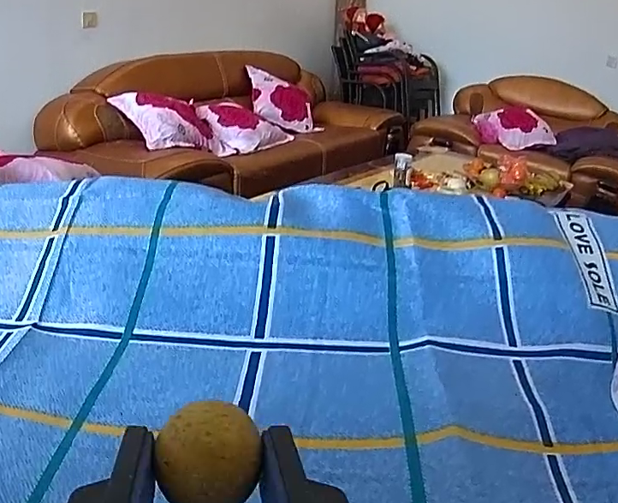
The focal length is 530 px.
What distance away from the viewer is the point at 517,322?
31.2cm

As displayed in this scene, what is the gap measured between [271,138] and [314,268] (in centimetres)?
233.7

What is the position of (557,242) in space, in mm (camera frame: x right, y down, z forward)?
(177, -10, 342)

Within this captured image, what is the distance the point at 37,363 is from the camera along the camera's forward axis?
10.09 inches

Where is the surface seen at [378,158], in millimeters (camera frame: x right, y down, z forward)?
(431, -562, 3134)

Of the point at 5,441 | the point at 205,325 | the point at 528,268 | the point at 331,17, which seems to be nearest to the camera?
the point at 5,441

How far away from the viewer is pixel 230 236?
33.4 centimetres

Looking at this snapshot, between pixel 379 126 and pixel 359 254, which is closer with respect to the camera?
pixel 359 254

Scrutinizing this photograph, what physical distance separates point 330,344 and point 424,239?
3.93 inches

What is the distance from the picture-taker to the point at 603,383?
0.275m

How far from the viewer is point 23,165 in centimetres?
131.0

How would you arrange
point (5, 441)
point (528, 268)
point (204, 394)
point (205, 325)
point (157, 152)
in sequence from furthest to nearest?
point (157, 152)
point (528, 268)
point (205, 325)
point (204, 394)
point (5, 441)

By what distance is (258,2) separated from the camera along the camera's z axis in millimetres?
3372

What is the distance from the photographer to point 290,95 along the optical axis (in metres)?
3.046

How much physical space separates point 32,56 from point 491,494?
8.701 ft

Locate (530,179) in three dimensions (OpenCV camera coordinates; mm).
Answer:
(858, -286, 1887)

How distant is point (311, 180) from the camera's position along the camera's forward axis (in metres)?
2.580

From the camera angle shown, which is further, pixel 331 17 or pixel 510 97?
pixel 331 17

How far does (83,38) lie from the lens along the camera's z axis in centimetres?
239.2

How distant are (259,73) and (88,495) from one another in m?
3.179

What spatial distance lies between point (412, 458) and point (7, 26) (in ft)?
8.504

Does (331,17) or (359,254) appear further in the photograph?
(331,17)

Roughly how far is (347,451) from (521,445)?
0.086 m
